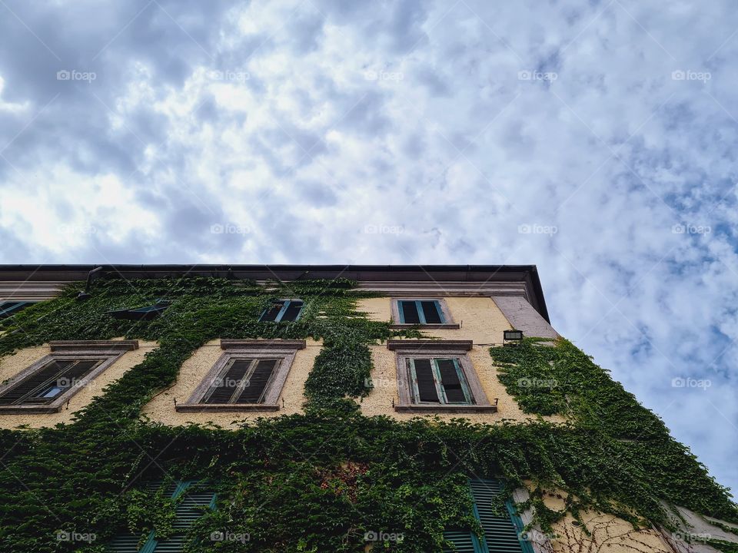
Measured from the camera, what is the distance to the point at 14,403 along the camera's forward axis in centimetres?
805

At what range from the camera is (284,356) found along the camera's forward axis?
9.77 meters

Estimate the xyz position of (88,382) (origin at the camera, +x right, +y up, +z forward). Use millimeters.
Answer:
(-5687, -2139, 8711)

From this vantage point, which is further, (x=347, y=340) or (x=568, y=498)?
(x=347, y=340)

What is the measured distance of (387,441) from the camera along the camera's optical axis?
6617mm

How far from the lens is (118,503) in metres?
5.73

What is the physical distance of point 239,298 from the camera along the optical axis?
42.4ft

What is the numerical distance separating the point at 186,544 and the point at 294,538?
1.32 m

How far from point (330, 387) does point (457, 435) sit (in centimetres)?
272

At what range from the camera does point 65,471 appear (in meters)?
6.12

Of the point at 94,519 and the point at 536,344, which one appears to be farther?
the point at 536,344

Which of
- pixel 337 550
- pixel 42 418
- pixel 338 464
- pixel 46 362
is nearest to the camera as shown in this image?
pixel 337 550

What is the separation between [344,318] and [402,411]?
426cm

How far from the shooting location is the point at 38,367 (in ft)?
30.6

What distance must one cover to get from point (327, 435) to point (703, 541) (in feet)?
16.6

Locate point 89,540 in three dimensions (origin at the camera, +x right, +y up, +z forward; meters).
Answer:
(-3.42, -3.23, 5.27)

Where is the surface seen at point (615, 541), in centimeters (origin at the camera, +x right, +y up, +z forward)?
(302, -325, 527)

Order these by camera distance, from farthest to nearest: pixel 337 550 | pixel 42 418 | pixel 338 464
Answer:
pixel 42 418, pixel 338 464, pixel 337 550

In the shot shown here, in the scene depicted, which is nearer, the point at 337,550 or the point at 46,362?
the point at 337,550

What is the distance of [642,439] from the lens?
686 cm

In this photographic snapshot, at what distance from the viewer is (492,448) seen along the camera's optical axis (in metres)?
6.55

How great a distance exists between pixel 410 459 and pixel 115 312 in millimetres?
8830

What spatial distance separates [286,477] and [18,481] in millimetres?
3670
